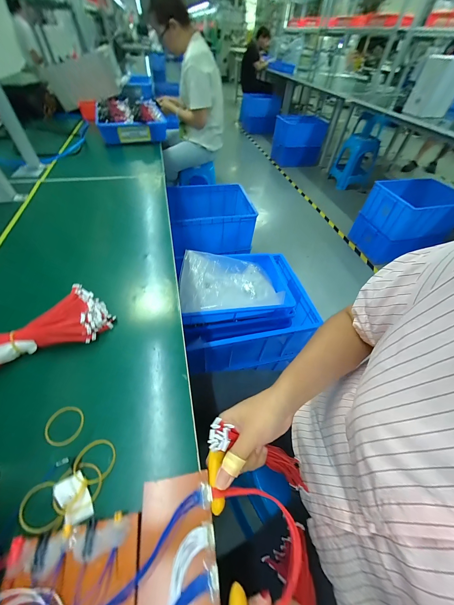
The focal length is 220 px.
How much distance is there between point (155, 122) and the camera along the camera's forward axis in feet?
3.160

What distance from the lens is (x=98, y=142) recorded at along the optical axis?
1008mm

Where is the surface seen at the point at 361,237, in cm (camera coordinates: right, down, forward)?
(99.3, -48.3, 163.3)

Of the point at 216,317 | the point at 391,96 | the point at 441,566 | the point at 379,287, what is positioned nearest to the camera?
the point at 441,566

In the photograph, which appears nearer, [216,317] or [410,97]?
[216,317]

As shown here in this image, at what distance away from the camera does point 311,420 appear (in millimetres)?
408

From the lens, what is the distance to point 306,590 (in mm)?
242

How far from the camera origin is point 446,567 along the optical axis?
0.173 meters

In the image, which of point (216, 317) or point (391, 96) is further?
point (391, 96)

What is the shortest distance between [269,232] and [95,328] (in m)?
1.899

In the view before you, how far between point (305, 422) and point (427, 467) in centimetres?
23.8

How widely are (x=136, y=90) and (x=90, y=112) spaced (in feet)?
2.109

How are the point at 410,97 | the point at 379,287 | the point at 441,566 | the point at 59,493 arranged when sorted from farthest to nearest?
the point at 410,97 > the point at 379,287 > the point at 59,493 > the point at 441,566

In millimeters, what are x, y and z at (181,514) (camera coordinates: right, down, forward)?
(-47, 222, 232)

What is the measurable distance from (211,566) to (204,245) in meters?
1.190

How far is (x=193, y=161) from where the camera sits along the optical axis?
1508 millimetres

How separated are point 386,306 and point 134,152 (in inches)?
44.27

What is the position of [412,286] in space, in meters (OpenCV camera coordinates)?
(0.218, -0.019, 0.260)

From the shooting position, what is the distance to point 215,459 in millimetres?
268

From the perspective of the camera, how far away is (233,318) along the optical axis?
76.2cm

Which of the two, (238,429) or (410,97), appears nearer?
(238,429)

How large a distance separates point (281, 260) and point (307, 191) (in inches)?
62.57

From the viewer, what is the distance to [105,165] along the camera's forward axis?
962 mm
